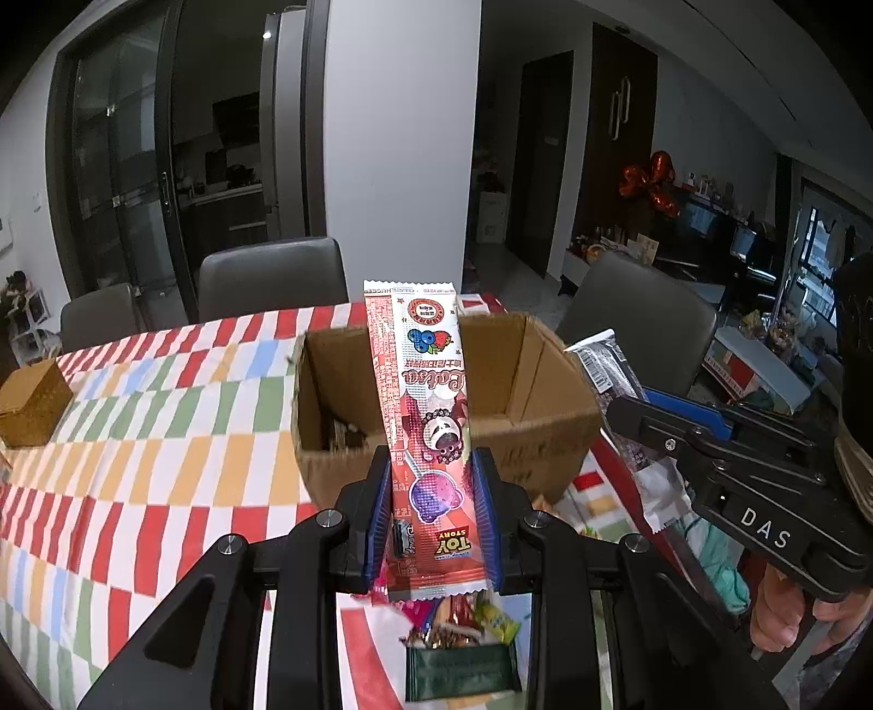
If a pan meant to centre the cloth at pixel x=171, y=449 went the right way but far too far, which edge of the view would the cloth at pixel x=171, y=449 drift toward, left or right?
Right.
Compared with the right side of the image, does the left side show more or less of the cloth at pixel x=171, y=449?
More.
